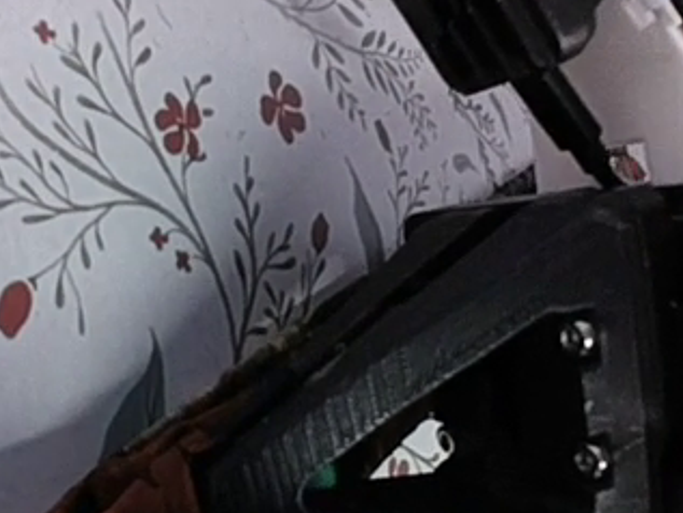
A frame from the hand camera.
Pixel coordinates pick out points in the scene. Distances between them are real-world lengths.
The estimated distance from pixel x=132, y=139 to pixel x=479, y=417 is 0.081 m.
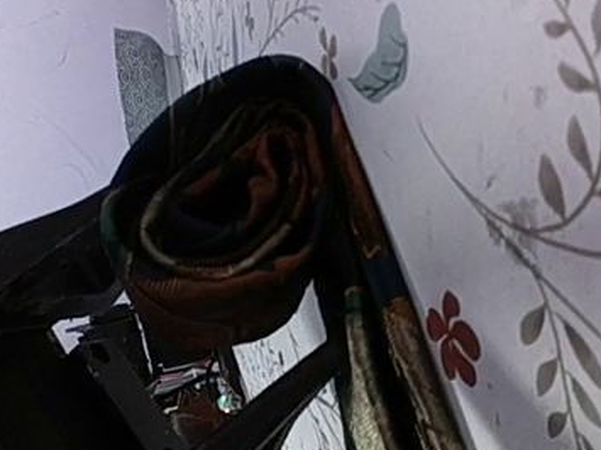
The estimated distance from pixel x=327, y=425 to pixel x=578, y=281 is 0.154 m.
